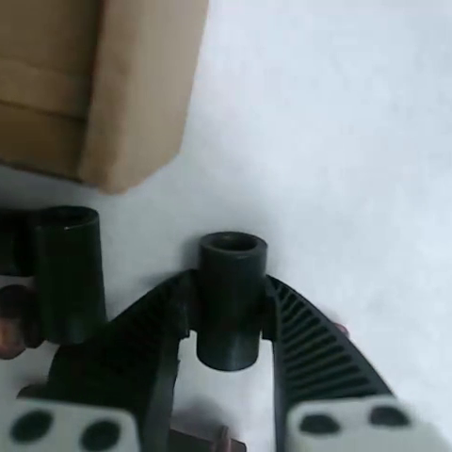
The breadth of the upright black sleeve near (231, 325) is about 2cm.
